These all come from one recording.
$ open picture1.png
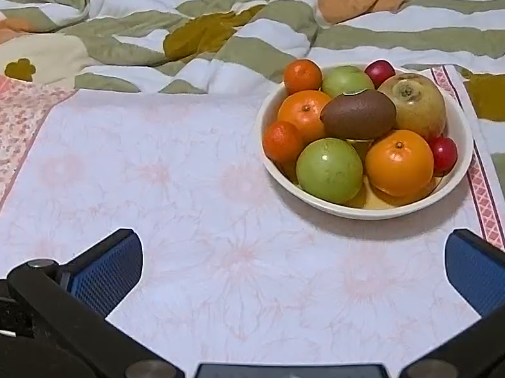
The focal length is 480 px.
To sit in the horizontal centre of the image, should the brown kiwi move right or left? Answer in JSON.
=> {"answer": "left"}
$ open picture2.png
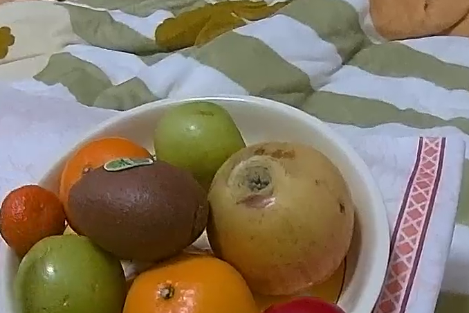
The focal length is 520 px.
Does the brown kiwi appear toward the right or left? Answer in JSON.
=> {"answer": "left"}
